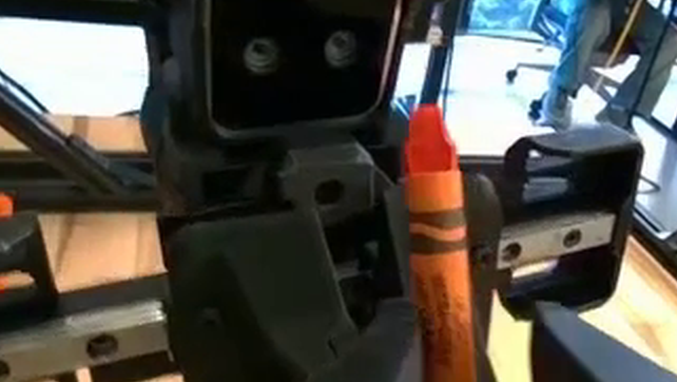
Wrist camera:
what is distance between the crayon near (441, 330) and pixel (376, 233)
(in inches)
approximately 2.5 in

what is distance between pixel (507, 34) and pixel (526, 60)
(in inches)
approximately 9.0 in

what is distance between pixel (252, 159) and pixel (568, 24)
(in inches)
approximately 115.1 in

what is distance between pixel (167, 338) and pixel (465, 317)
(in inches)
approximately 2.6 in

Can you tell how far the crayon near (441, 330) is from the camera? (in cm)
approximately 10.2 cm

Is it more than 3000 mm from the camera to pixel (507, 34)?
yes

